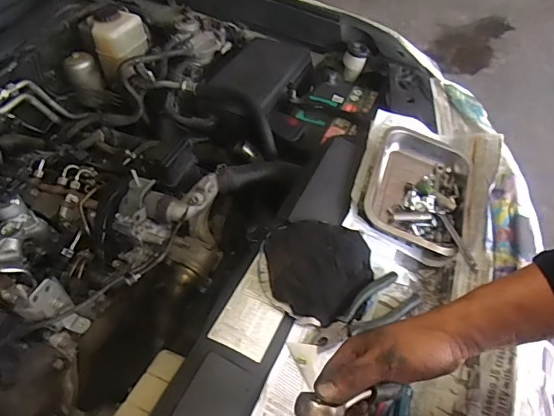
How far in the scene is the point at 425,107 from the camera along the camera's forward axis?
1.026 meters

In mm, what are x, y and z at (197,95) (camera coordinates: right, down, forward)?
(-188, -265, 1073)

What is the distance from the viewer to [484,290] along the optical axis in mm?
414

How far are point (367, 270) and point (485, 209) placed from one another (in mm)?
256

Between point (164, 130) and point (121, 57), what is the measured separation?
0.226 metres

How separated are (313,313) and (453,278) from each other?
24.7cm

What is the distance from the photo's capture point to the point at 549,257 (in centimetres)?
42.0

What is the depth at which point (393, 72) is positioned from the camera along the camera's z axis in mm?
1184

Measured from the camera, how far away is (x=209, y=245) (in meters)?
0.895

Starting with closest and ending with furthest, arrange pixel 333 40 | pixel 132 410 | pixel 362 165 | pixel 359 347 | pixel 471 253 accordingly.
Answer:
pixel 359 347, pixel 132 410, pixel 471 253, pixel 362 165, pixel 333 40

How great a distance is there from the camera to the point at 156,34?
1376 millimetres

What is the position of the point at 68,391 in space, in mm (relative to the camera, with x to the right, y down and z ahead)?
(-324, 284, 702)

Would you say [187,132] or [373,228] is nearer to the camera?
[373,228]

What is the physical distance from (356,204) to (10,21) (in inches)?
35.94

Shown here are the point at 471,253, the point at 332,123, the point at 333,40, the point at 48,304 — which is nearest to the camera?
the point at 48,304

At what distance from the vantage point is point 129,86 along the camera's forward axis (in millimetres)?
1097

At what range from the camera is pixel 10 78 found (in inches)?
42.53

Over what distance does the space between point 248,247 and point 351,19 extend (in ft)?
2.124

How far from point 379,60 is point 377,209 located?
51.4 centimetres

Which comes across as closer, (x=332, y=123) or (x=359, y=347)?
(x=359, y=347)

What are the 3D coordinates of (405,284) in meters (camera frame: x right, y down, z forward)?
(0.212, 0.126, 0.746)

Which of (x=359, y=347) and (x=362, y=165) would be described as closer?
(x=359, y=347)

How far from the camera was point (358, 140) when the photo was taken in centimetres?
93.1
